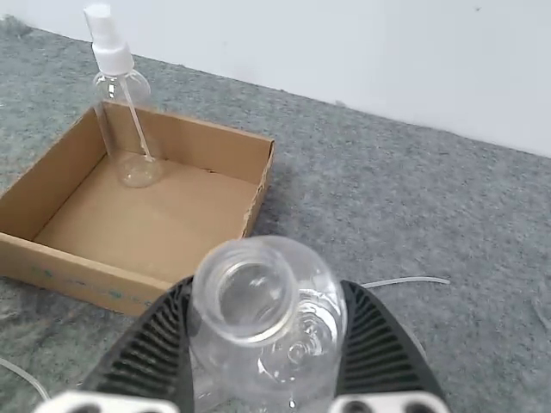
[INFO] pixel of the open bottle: 258,331
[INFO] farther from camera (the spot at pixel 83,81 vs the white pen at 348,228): Not found.
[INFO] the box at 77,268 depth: 22.8 centimetres.
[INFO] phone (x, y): No phone in view.
